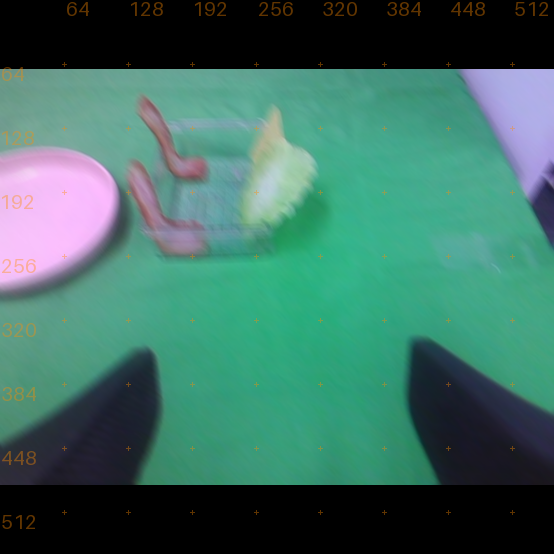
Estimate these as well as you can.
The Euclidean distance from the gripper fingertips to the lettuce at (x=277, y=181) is 346 mm.
